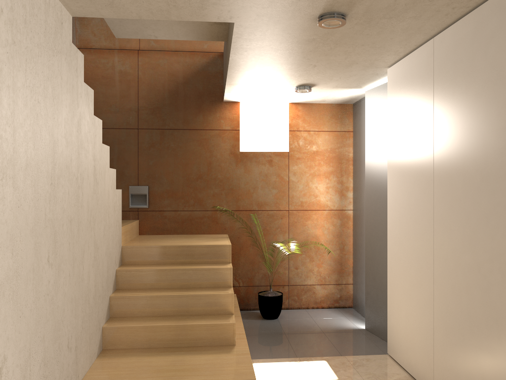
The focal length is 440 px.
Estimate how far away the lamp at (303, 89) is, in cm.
456.0
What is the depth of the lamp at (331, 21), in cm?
271.2
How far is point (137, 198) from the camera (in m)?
5.17
